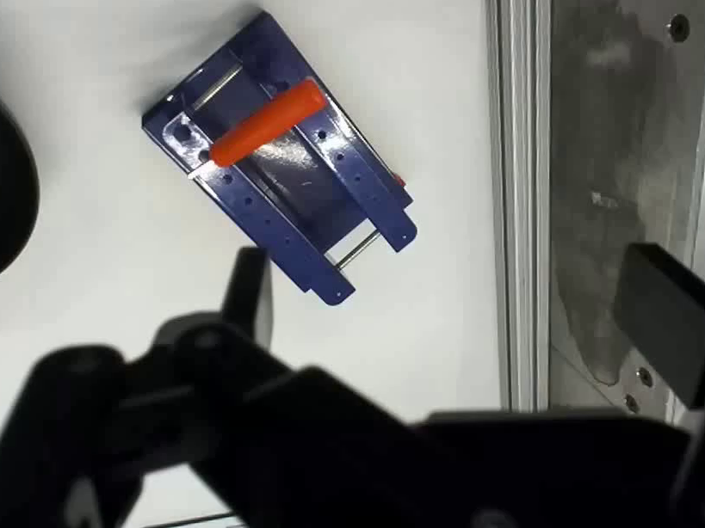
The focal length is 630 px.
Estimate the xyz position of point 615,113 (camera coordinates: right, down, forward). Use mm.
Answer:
(160, -92, 384)

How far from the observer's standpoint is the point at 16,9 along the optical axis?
365 millimetres

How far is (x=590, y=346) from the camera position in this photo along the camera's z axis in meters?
0.471

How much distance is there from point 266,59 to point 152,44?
0.251ft

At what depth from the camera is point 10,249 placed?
0.379 m

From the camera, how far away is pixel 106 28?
0.378 m

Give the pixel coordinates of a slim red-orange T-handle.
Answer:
[269, 122]

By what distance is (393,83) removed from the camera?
429 millimetres

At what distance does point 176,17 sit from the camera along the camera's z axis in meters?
0.384

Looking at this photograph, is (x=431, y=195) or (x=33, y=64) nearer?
(x=33, y=64)

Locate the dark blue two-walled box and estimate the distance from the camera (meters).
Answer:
(277, 233), 0.403 meters

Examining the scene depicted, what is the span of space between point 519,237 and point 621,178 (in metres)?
0.105

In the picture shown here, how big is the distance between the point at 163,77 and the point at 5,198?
121 mm

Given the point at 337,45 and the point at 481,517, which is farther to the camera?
the point at 337,45

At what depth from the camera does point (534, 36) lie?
420 millimetres

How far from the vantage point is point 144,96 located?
0.398 meters

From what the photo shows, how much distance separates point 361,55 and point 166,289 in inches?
8.44

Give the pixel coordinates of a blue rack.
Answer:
(312, 191)

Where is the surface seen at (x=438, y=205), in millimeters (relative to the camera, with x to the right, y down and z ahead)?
(65, -44, 475)
